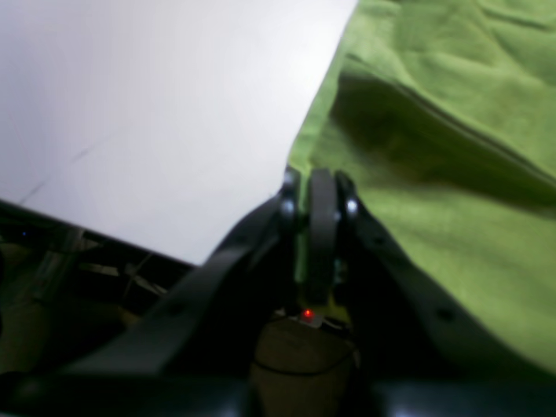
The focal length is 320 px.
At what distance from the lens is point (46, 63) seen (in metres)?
0.142

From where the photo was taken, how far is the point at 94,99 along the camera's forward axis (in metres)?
0.138

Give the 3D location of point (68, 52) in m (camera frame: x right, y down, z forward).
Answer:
(-0.088, -0.066, 0.142)

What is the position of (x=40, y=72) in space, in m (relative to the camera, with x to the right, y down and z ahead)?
(-0.099, -0.057, 0.141)

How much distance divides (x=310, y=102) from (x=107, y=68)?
0.087 metres

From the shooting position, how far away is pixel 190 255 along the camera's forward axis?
0.129m

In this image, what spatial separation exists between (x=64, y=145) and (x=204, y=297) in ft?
0.358

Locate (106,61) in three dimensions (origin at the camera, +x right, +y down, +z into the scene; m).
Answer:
(-0.071, -0.062, 0.140)

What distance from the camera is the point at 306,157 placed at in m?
0.129

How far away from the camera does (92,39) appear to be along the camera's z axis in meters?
0.142

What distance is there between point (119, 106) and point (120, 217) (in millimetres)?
46

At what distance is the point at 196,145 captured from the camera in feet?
0.438

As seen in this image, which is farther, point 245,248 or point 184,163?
point 184,163

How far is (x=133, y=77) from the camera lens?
138 mm

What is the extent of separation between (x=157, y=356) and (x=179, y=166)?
91mm

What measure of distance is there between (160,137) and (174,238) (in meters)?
0.042

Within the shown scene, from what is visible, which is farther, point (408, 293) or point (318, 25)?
point (318, 25)

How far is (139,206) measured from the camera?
0.433ft

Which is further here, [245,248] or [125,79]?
[125,79]

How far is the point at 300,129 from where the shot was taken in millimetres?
131
